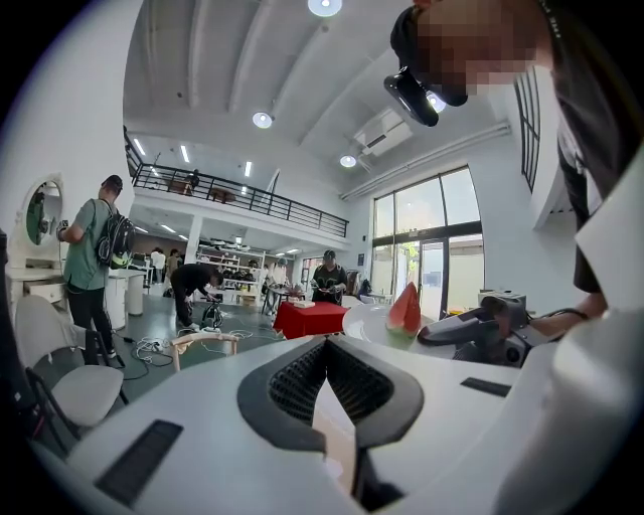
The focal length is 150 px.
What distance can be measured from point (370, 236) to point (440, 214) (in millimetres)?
2356

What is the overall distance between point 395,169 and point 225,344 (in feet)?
19.297

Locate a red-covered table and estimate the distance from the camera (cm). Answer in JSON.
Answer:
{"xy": [312, 319], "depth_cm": 134.3}

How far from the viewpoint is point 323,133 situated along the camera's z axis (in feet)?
14.185

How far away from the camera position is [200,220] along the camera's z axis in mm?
3381

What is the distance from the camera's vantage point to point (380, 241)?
5070 mm

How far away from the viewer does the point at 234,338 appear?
774mm

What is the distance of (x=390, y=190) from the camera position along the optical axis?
4.884 meters

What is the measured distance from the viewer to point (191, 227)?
3.250 meters

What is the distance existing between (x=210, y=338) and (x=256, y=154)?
19.573 feet

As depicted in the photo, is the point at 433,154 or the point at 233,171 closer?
the point at 433,154

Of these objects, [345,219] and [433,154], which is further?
[345,219]

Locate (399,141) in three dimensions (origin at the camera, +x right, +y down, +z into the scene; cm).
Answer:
(219.3, -351.8, 357.0)

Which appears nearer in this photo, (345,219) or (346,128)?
(346,128)

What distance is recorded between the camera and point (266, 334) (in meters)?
2.357

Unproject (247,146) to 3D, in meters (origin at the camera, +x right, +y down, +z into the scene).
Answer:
(-2.717, -4.000, 4.280)

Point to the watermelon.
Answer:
(406, 310)

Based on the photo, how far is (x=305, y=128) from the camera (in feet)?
13.957

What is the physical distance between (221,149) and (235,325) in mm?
5431
